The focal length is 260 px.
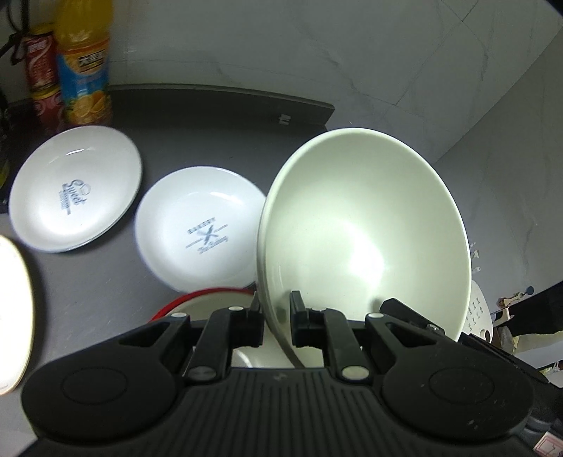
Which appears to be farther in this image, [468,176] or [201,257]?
[468,176]

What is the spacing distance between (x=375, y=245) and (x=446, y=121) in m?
0.66

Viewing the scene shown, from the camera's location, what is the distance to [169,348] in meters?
0.07

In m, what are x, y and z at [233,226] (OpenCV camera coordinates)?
(-0.062, -0.015, 0.330)

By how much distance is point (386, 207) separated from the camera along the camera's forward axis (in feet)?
0.55

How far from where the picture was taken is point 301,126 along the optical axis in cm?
48.4

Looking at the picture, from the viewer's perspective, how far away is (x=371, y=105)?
50.4 centimetres

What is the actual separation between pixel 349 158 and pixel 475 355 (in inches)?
4.84

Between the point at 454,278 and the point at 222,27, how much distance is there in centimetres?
41.9

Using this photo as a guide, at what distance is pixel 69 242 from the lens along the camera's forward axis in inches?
9.32

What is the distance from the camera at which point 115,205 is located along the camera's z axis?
0.28m

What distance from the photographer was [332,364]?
0.217 feet

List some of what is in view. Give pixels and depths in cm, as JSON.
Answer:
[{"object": "dark grey counter", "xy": [211, 116], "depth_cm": 41.4}, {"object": "pale bowl", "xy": [366, 232], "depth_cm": 17.6}, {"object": "red-rimmed dish", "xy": [197, 299], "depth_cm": 22.2}]

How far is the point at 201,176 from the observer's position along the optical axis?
1.059 ft

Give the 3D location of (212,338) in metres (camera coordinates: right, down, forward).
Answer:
(-0.023, 0.032, 0.078)

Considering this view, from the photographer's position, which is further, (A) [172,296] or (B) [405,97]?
(B) [405,97]

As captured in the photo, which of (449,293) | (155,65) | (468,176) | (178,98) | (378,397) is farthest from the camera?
(468,176)

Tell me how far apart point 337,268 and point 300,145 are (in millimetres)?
338
